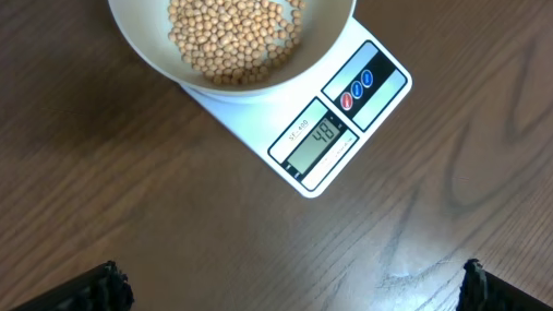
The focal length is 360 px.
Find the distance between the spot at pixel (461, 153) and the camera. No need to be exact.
Around 34 cm
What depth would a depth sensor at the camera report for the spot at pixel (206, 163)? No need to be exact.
Around 33 cm
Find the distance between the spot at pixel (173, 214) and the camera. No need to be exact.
Around 32 cm
